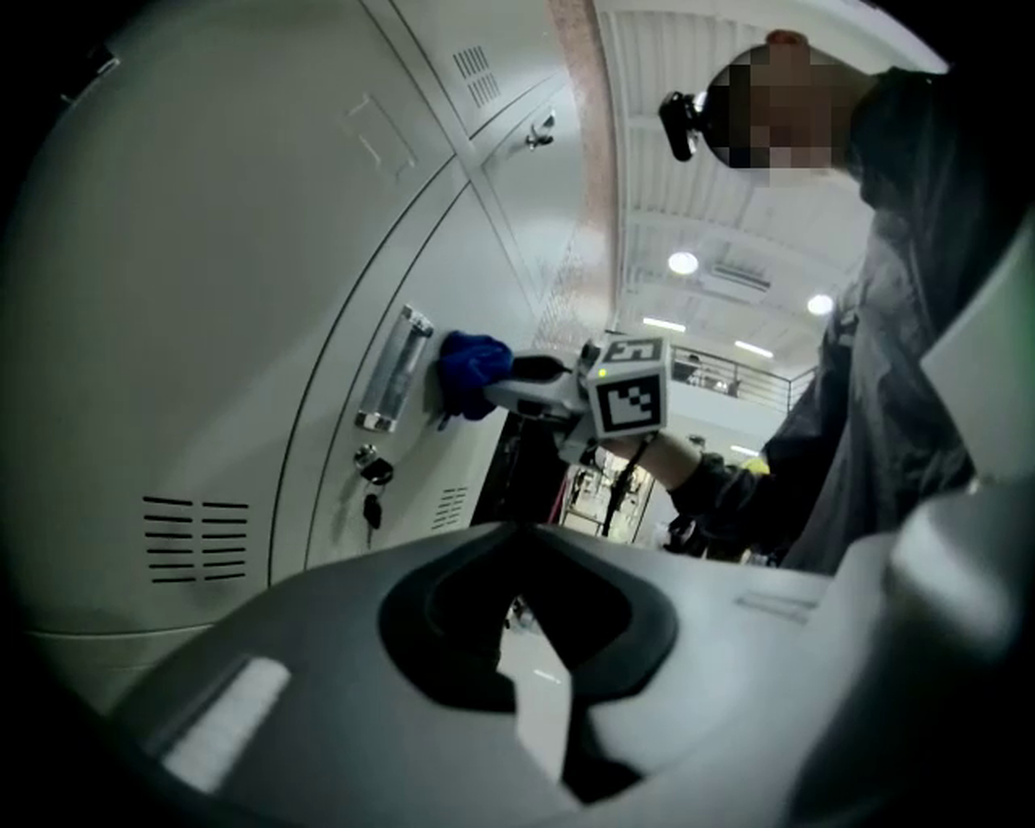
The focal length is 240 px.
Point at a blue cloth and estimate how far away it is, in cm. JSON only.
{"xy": [473, 363], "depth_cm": 23.8}
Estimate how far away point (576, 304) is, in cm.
205.4
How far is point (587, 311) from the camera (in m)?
2.514
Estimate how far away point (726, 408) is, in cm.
315.7
